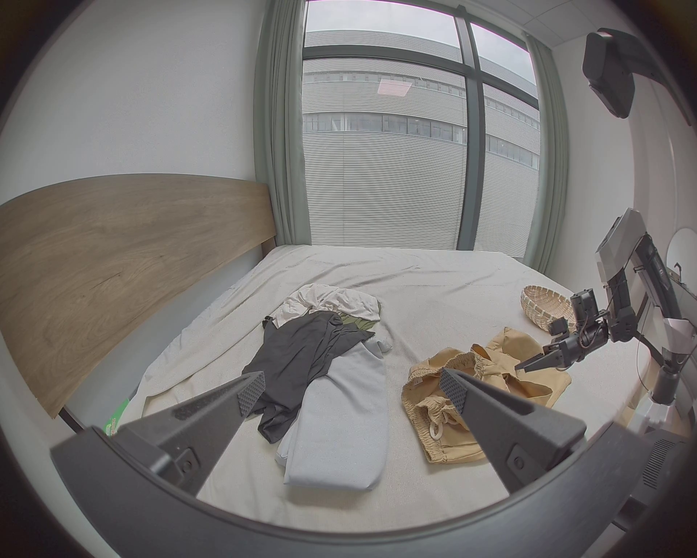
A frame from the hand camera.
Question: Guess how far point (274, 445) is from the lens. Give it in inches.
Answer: 9

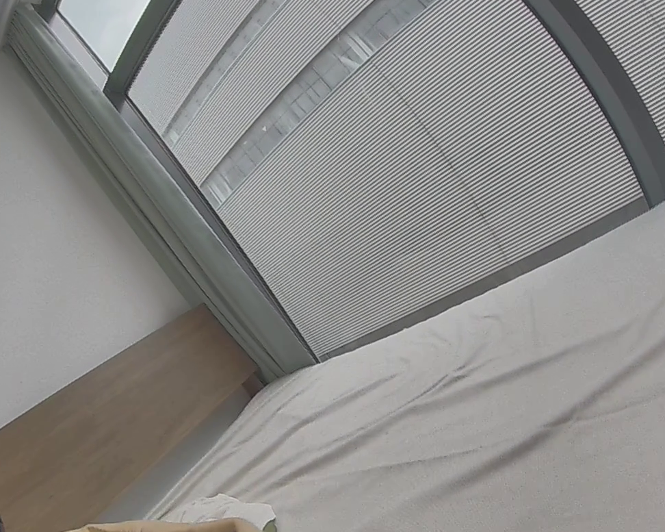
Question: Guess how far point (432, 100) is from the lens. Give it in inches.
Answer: 44

